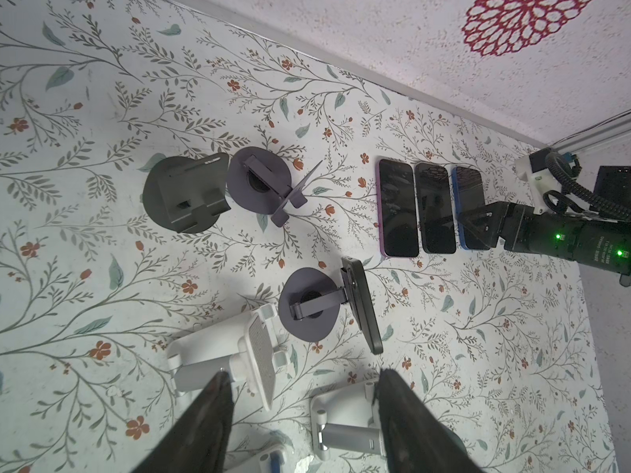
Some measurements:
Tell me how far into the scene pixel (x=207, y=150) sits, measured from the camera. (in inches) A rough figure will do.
12
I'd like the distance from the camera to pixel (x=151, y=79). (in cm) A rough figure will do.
30
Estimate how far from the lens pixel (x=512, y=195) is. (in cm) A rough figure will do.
58
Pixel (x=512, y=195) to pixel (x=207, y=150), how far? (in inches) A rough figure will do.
24
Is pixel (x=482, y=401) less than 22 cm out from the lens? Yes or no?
No.
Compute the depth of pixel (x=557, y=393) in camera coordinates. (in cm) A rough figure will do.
52
